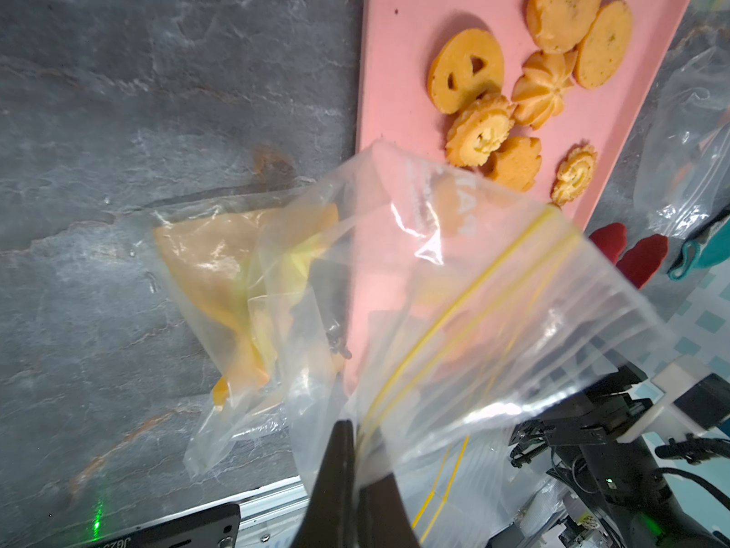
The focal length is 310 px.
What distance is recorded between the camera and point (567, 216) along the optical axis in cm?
26.3

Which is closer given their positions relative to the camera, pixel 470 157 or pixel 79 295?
pixel 79 295

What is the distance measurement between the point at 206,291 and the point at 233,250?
25mm

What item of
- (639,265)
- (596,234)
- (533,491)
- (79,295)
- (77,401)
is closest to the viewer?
(79,295)

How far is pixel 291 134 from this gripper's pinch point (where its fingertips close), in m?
0.119

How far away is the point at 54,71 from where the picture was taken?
0.094 meters

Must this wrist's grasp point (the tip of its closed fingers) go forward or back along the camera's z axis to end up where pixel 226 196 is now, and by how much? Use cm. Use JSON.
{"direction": "forward", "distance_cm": 4.1}

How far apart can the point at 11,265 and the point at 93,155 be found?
2.09 inches

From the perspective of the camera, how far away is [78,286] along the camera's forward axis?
127 mm

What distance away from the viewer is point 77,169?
109mm

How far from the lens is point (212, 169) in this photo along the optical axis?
12.9cm

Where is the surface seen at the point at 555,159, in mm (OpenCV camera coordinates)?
(138, -78, 225)

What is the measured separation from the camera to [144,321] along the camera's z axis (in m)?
0.148

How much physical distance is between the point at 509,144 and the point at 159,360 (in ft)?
0.752

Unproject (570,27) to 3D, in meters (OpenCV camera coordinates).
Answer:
(0.104, -0.117, 0.156)

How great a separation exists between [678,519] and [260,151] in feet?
1.447

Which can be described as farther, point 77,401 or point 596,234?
point 596,234

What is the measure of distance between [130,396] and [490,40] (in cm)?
25.5

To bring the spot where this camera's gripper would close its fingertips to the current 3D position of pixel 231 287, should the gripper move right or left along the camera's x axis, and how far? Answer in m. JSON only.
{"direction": "left", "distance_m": 0.067}

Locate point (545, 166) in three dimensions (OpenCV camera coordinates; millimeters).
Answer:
(130, -73, 225)

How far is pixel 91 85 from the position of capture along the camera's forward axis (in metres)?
0.100

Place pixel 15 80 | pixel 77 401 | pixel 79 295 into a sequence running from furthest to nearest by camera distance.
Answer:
pixel 77 401 > pixel 79 295 > pixel 15 80

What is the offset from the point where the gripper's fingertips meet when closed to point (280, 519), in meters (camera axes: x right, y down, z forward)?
(-0.080, 0.178, 0.208)

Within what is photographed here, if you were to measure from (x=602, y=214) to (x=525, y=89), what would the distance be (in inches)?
7.52

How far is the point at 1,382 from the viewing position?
13.2cm

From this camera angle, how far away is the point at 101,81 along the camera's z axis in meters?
0.100

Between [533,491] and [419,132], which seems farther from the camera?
[533,491]
